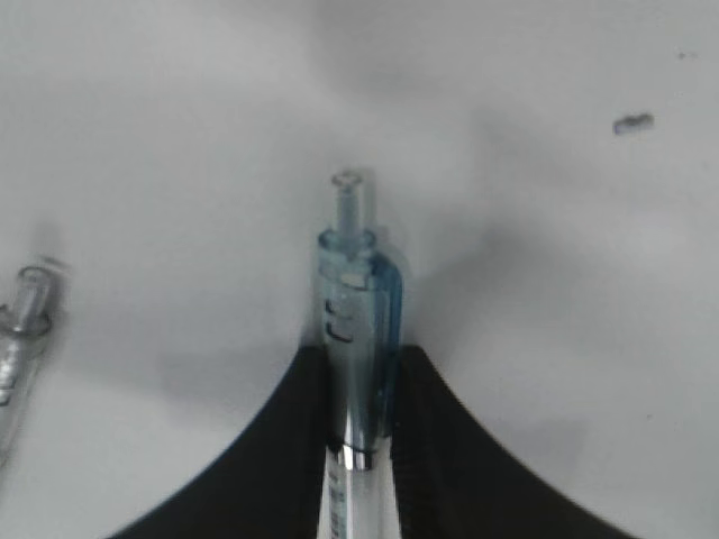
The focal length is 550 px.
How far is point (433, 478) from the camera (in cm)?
7.1
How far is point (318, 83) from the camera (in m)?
0.094
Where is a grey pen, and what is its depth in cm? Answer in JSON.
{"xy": [361, 281], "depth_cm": 10.2}
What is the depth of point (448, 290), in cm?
11.0
